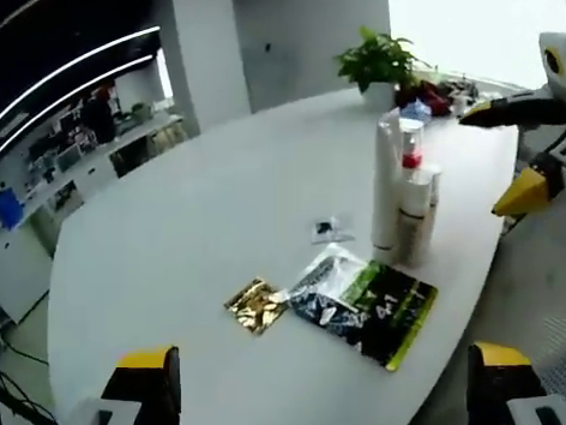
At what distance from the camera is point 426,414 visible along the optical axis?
0.145 m

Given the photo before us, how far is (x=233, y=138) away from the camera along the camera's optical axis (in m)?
0.925

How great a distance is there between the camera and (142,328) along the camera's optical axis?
0.946ft

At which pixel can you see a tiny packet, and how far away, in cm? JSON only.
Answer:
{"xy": [330, 231], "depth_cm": 37.6}

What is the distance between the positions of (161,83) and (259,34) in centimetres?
273.9

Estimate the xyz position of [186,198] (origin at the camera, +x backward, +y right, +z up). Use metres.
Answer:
(-0.576, -0.231, 0.037)

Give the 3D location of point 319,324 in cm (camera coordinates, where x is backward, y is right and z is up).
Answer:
(-25.0, 3.7, -11.9)

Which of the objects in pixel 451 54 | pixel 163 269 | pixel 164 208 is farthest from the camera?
pixel 451 54

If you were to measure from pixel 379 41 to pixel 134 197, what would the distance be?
1.087 meters

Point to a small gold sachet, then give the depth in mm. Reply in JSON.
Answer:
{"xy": [256, 303], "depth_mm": 294}

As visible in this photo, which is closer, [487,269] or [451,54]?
[487,269]

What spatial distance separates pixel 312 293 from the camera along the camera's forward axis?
0.287 m

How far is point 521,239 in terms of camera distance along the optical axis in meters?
0.239

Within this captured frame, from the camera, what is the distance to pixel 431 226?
0.269m

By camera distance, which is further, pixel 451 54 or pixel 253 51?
pixel 253 51

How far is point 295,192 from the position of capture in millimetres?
491

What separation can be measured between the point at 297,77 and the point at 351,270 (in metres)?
2.945

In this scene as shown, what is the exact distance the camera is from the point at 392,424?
14.5 centimetres

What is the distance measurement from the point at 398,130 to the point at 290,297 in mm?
220

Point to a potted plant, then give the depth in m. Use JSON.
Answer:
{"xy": [381, 63], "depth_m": 0.794}
